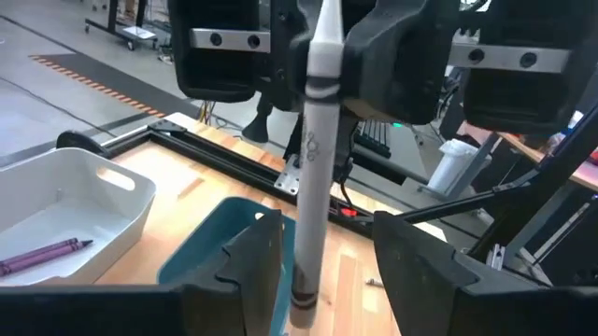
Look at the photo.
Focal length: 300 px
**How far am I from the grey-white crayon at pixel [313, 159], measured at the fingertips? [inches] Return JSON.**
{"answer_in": 1.5}

